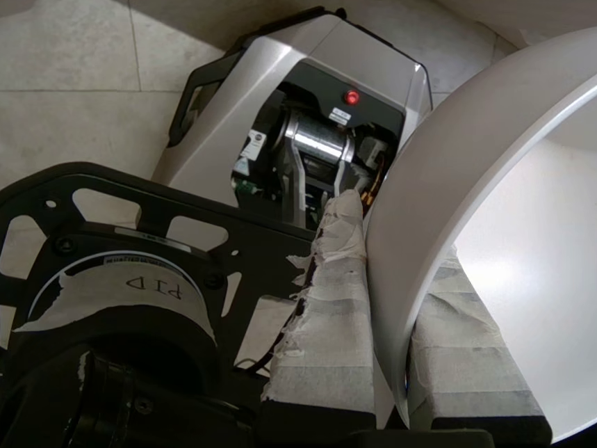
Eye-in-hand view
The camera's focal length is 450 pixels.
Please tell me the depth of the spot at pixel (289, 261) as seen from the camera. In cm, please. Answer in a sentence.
The distance from the camera to the spot at pixel (289, 261) is 30.5 cm.

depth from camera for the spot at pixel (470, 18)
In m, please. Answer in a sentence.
Relative to the camera, the spot at pixel (470, 18) sits at a depth of 1.036 m.

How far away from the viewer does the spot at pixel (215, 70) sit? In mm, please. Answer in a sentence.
The camera sees the spot at pixel (215, 70) at a depth of 864 mm.

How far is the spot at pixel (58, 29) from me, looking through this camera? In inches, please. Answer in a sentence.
Seen from the camera, the spot at pixel (58, 29) lies at a depth of 38.6 in.

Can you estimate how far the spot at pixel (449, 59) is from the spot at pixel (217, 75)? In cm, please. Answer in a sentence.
A string stretched from the spot at pixel (217, 75) to the spot at pixel (449, 59) would measure 64.7 cm.

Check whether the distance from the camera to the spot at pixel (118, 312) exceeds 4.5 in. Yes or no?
Yes

